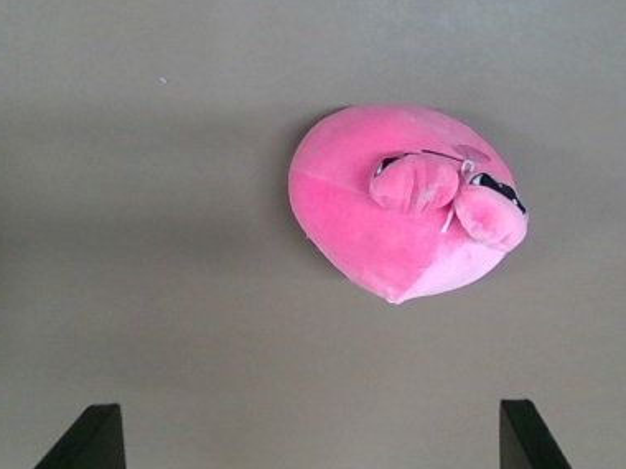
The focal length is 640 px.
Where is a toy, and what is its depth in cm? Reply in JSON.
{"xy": [404, 196], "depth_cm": 40.3}
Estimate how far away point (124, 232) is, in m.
0.587
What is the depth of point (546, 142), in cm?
58.5
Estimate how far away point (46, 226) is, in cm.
58.2
